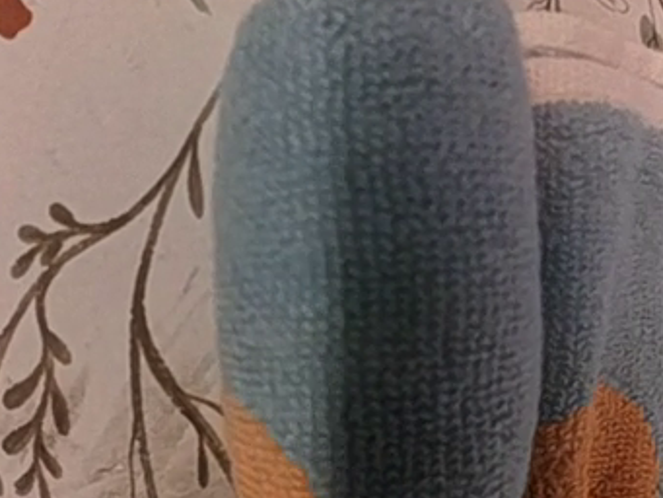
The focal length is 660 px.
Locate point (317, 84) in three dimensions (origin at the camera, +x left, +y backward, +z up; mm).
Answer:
(1, -58, 15)

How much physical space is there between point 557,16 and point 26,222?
0.327ft

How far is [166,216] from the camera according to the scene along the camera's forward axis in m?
0.099

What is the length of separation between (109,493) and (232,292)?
0.171ft

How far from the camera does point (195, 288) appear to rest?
100mm

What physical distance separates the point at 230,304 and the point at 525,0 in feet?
0.281

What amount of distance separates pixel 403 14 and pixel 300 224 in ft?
0.069

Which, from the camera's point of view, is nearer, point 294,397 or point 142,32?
point 294,397

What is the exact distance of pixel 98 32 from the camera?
97mm

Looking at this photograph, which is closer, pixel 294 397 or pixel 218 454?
pixel 294 397

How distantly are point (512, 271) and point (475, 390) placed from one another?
12 millimetres

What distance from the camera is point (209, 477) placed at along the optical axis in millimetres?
100

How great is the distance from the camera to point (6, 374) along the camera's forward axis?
0.304ft

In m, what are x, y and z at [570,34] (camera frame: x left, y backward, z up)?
(-0.045, -0.114, 0.040)

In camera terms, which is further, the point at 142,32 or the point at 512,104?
the point at 142,32

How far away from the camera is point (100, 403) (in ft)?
0.315

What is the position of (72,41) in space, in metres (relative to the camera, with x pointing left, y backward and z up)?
(0.041, -0.096, 0.032)

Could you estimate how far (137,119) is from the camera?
0.098 metres

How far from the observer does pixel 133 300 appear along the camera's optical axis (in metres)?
0.098

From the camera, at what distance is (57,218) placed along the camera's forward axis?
0.095m

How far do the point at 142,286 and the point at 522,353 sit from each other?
0.194 feet
